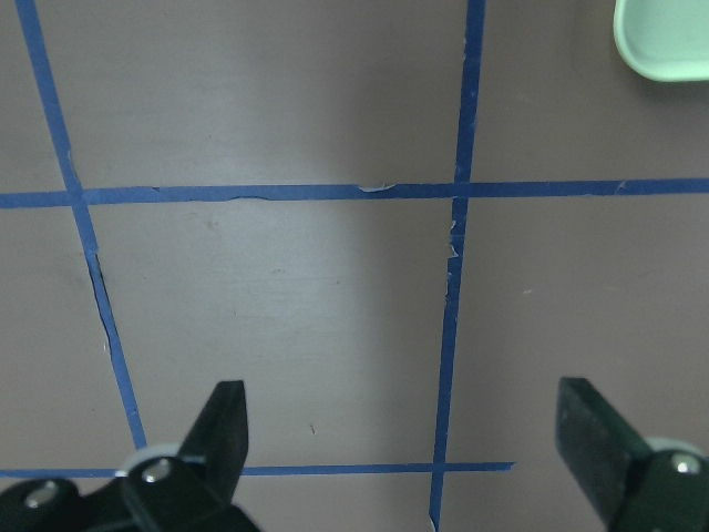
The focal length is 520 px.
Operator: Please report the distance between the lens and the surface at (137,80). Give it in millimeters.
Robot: 291 mm
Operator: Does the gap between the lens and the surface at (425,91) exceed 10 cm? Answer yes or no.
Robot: Yes
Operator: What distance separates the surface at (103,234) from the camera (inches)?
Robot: 13.0 in
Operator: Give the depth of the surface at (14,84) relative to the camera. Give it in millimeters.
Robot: 291 mm
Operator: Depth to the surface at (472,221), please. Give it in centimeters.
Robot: 33.0 cm
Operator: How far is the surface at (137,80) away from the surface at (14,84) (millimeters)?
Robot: 70 mm
